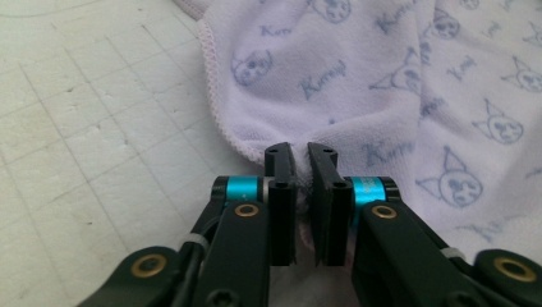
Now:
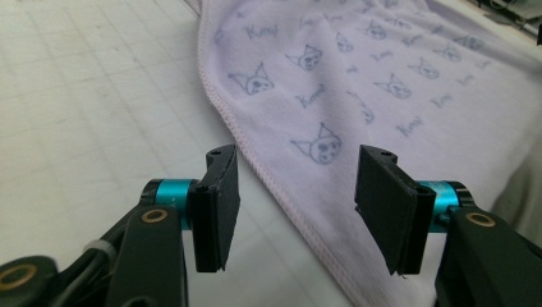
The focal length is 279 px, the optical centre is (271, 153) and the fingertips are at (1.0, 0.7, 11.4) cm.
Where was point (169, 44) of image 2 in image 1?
[172, 101]
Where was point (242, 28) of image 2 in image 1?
[271, 54]
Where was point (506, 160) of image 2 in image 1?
out of view
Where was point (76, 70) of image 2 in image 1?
[43, 181]
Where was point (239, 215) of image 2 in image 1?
out of view
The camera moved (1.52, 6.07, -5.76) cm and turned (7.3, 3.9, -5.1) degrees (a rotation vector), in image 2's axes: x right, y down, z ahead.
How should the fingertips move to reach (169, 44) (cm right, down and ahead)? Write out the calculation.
In image 1: (172, 101)
Lens distortion: small
Corrected for the turn = (172, 101) rotated by (-7.3, -3.9, 5.1) degrees = (156, 127)
Shift in y = 127 − 44 = 83 px
Pixels from centre = 127 − 153 = -26 px
Depth = (focal length × move down − pixels from centre × move ahead) ÷ shift = (279 × 6.07 − (-26) × (-5.76)) ÷ 83 = (1693.53 − 149.76) ÷ 83 = 1543.77 ÷ 83 = 18.6 cm
Right of the camera ≈ -6.9 cm
Down from the camera ≈ -7.4 cm
From the fingertips = (right, down, depth) − fingertips = (-6.9, -7.4, 18.6) − (1.0, 0.7, 11.4) = (-7.9, -8.1, 7.2) cm
Would the fingertips close on that exact spot? no
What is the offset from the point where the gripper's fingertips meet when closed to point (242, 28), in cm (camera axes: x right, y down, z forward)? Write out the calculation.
In image 1: (271, 54)
Lens distortion: small
Corrected for the turn = (271, 54) rotated by (-7.3, -3.9, 5.1) degrees = (259, 92)
Shift in y = 92 − 28 = 64 px
Pixels from centre = 92 − 153 = -61 px
Depth = (focal length × move down − pixels from centre × move ahead) ÷ shift = (279 × 6.07 − (-61) × (-5.76)) ÷ 64 = (1693.53 − 351.36) ÷ 64 = 1342.17 ÷ 64 = 21.0 cm
Right of the camera = (x − centre x) × depth ÷ focal length = (242 − 271) × 21.0 ÷ 279 = -2.2 cm
Down from the camera = (y − centre y) × depth ÷ focal length = (28 − 153) × 21.0 ÷ 279 = -9.4 cm
From the fingertips = (right, down, depth) − fingertips = (-2.2, -9.4, 21.0) − (1.0, 0.7, 11.4) = (-3.2, -10.1, 9.6) cm
Would the fingertips close on that exact spot? no
